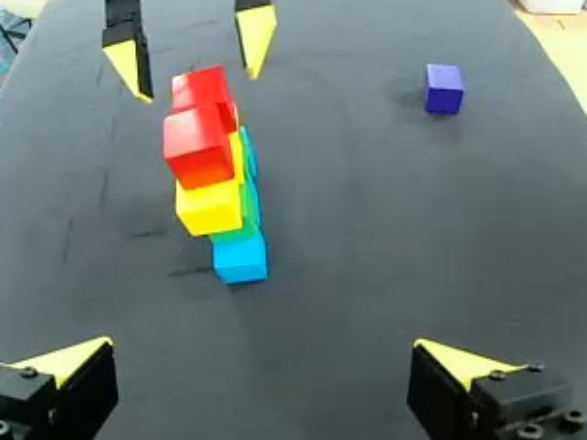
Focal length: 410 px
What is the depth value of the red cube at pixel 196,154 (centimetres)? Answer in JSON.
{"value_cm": 20.1}
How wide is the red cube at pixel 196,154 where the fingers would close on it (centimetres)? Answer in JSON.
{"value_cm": 3.2}
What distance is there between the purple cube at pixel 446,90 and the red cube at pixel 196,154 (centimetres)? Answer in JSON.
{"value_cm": 22.3}
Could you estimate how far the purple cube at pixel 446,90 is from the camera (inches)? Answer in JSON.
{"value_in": 12.0}
